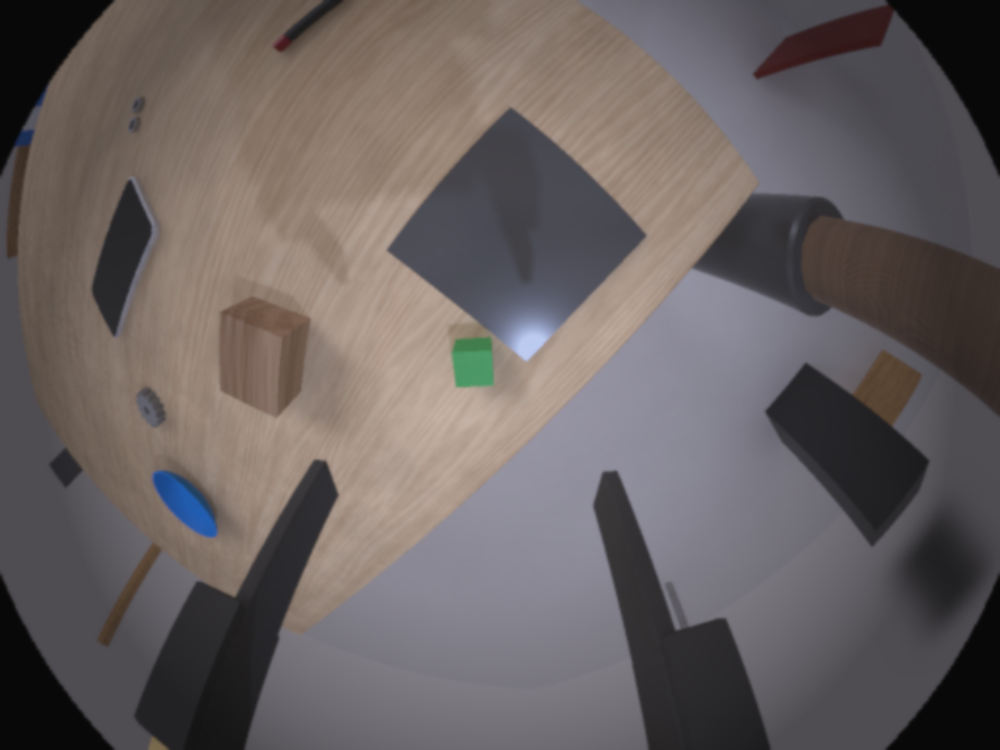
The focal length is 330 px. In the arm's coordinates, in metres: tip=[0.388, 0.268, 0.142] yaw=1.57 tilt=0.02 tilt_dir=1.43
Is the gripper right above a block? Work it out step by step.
Block: at (472, 363)
Going straight down, the gripper lands at: (473, 366)
Offset right in the image ≈ -0.001 m
Offset up in the image ≈ 0.001 m
Image right, in the arm's axes = (cos(yaw), sin(yaw)) = (cos(1.57), sin(1.57)) = (0.001, 1.000)
Image up, in the arm's axes = (-sin(yaw), cos(yaw)) = (-1.000, 0.001)
Move = offset right × image right + offset up × image up = -0.001 × (0.001, 1.000) + 0.001 × (-1.000, 0.001) = (-0.001, -0.001) m
Target = tip + move = (0.388, 0.268) + (-0.001, -0.001) = (0.387, 0.267) m
Length of the move = √((-0.001)² + (-0.001)²) = 0.001 m
Lined up (within 0.02 m)? 0.001 < 0.02, so yes
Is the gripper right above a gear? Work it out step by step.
Gear: at (150, 403)
Going straight down, the gripper lands at: (473, 366)
Offset right in the image ≈ -0.319 m
Offset up in the image ≈ -0.045 m
Image right, in the arm's axes = (cos(yaw), sin(yaw)) = (cos(1.57), sin(1.57)) = (0.001, 1.000)
Image up, in the arm's axes = (-sin(yaw), cos(yaw)) = (-1.000, 0.001)
Move = offset right × image right + offset up × image up = -0.319 × (0.001, 1.000) + (-0.045) × (-1.000, 0.001) = (0.045, -0.319) m
Target = tip + move = (0.388, 0.268) + (0.045, -0.319) = (0.433, -0.051) m
Length of the move = √(0.045² + (-0.319)²) = 0.322 m
Lined up (within 0.02 m)? 0.322 ≥ 0.02, so no
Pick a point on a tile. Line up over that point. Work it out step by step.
Tile: at (517, 235)
Going straight down, the gripper lands at: (473, 366)
Offset right in the image ≈ 0.022 m
Offset up in the image ≈ 0.067 m
Image right, in the arm's axes = (cos(yaw), sin(yaw)) = (cos(1.57), sin(1.57)) = (0.001, 1.000)
Image up, in the arm's axes = (-sin(yaw), cos(yaw)) = (-1.000, 0.001)
Move = offset right × image right + offset up × image up = 0.022 × (0.001, 1.000) + 0.067 × (-1.000, 0.001) = (-0.067, 0.022) m
Target = tip + move = (0.388, 0.268) + (-0.067, 0.022) = (0.321, 0.290) m
Length of the move = √((-0.067)² + 0.022²) = 0.071 m
Lined up before the move (within 0.02 m)? 0.071 ≥ 0.02, so no
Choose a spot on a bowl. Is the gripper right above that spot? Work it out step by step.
Bowl: at (185, 502)
Going straight down, the gripper lands at: (473, 366)
Offset right in the image ≈ -0.377 m
Offset up in the image ≈ -0.198 m
Image right, in the arm's axes = (cos(yaw), sin(yaw)) = (cos(1.57), sin(1.57)) = (0.001, 1.000)
Image up, in the arm's axes = (-sin(yaw), cos(yaw)) = (-1.000, 0.001)
Move = offset right × image right + offset up × image up = -0.377 × (0.001, 1.000) + (-0.198) × (-1.000, 0.001) = (0.198, -0.377) m
Target = tip + move = (0.388, 0.268) + (0.198, -0.377) = (0.586, -0.109) m
Length of the move = √(0.198² + (-0.377)²) = 0.426 m
Lined up (within 0.02 m)? 0.426 ≥ 0.02, so no
